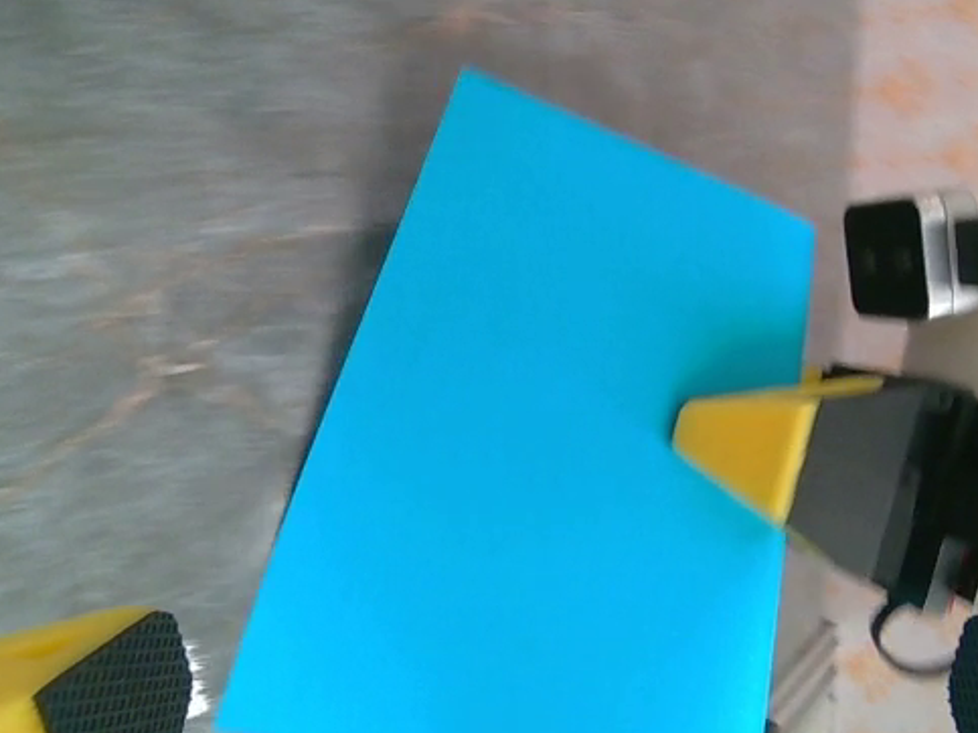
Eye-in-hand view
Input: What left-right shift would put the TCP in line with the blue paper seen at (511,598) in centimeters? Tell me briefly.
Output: Estimate: 1.5 cm left.
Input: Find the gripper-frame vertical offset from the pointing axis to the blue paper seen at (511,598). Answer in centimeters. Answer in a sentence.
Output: It's 8.1 cm down.
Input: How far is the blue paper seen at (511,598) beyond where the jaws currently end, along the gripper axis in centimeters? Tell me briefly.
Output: Approx. 9.3 cm.
